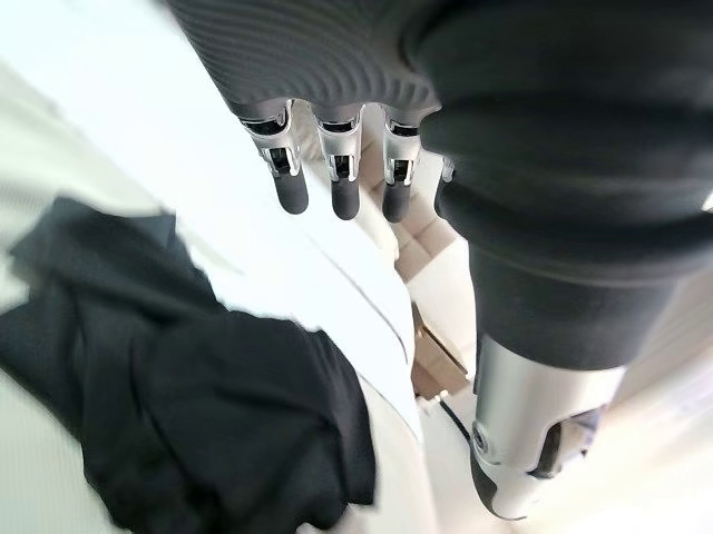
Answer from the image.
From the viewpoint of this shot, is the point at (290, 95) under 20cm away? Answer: Yes.
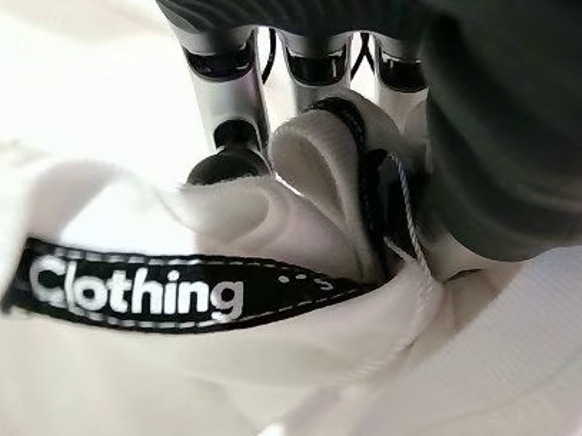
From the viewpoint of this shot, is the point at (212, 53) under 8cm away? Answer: No.
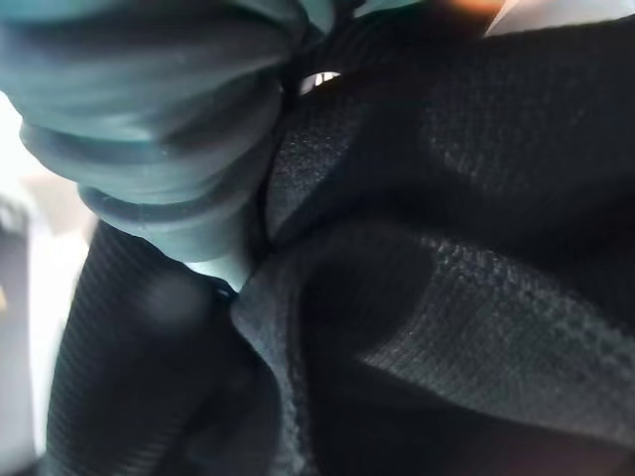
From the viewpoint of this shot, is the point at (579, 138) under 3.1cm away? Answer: No.
